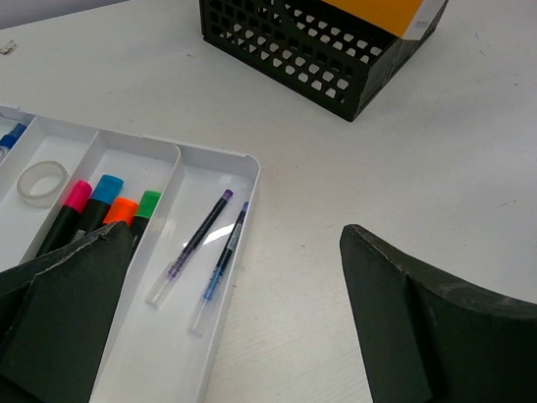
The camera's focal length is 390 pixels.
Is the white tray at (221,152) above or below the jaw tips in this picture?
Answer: The white tray at (221,152) appears above the jaw tips in the picture.
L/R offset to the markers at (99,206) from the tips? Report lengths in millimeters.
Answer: 148 mm to the left, roughly.
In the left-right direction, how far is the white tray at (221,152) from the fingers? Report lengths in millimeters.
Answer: For the white tray at (221,152): 24 mm to the left.
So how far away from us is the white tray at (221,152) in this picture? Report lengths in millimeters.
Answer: I'd estimate 406 mm.
